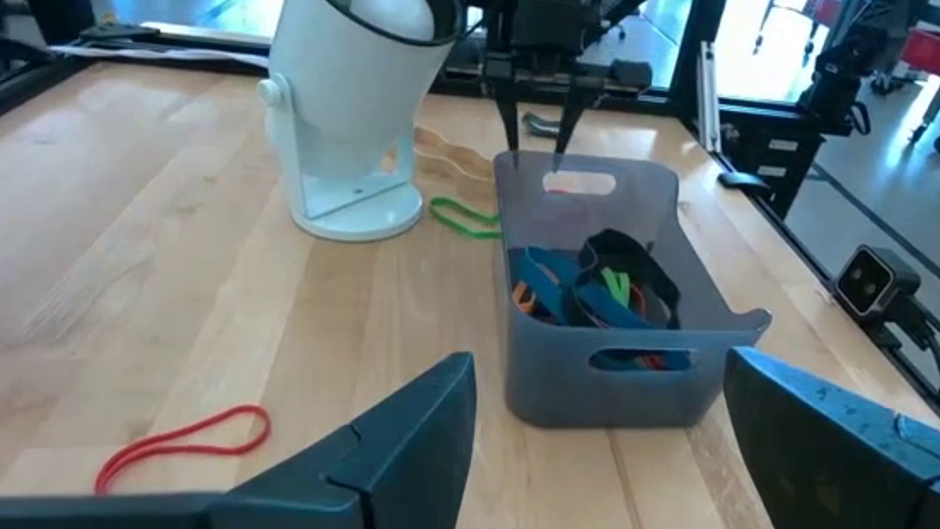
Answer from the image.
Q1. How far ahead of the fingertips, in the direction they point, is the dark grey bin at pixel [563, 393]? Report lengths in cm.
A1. Measured along the approach axis, the fingertips are short of the dark grey bin at pixel [563, 393] by 15.8 cm.

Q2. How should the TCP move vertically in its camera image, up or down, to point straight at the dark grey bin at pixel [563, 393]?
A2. To face the dark grey bin at pixel [563, 393] head-on, the arm should shift in its camera frame down.

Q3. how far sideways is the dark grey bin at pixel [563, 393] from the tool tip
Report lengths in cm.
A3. I need to move sideways to line up with the dark grey bin at pixel [563, 393], and the move is 0.2 cm left.

